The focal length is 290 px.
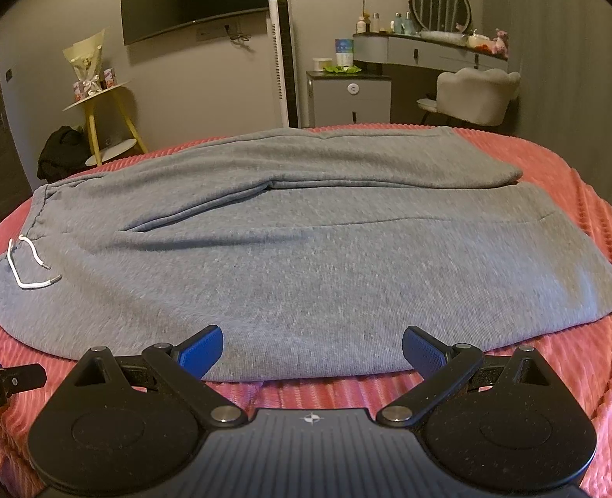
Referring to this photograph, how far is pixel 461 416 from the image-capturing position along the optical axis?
0.160 feet

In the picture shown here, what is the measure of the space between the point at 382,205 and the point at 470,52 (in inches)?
66.34

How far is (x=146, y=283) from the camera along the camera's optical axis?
0.846 ft

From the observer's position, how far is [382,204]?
12.54 inches

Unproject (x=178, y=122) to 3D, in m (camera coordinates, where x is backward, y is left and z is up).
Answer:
(-1.827, 0.908, 0.911)

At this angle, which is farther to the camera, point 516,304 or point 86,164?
point 86,164

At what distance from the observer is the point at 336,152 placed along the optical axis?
1.379ft

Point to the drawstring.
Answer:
[35, 285]

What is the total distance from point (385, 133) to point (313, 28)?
1.496 m

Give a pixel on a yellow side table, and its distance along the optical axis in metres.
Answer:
(93, 133), 1.409 metres

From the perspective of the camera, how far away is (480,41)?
135.1 cm

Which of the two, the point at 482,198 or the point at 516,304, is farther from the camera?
the point at 482,198

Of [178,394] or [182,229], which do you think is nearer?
[178,394]

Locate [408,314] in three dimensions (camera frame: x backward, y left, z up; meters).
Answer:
(-0.207, -0.077, -0.048)

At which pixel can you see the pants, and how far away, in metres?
(308,249), 0.275 metres

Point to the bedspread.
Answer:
(561, 366)

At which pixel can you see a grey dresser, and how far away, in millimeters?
(347,98), 1399 millimeters

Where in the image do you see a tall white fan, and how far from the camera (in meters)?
(285,62), 1.416 meters

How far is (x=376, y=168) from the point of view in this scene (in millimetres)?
380

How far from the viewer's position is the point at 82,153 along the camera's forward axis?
1.530m

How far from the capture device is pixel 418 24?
1.387 metres

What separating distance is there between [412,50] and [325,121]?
65.0 cm

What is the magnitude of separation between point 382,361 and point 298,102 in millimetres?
1718
